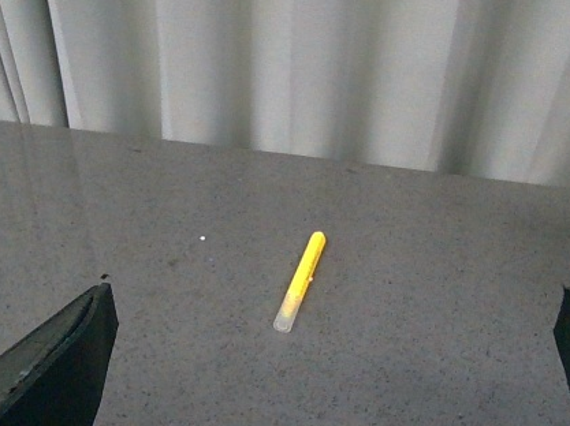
the yellow marker z-depth	500 mm
